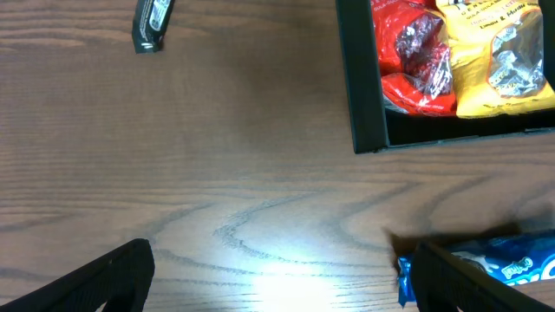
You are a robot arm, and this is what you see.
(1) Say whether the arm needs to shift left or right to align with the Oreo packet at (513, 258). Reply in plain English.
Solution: To grasp the Oreo packet at (513, 258), the jaws have to slide right.
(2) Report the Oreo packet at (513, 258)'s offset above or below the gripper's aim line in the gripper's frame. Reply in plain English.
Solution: The up/down offset of the Oreo packet at (513, 258) from the tool axis, in gripper coordinates, is 12.8cm down.
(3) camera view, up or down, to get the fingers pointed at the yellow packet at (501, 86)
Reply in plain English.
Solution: To line up on the yellow packet at (501, 86), the camera view shows the gripper should go up.
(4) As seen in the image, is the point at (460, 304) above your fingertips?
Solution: No.
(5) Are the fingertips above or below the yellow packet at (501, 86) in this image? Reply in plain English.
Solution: The fingertips appear below the yellow packet at (501, 86) in the image.
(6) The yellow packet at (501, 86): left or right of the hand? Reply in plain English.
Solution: Compared with the jaws, the yellow packet at (501, 86) is off to the right.
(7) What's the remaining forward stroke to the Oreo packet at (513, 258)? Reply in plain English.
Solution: Depth-wise, along the approach, the Oreo packet at (513, 258) lies in front of the fingers by 12.2cm.
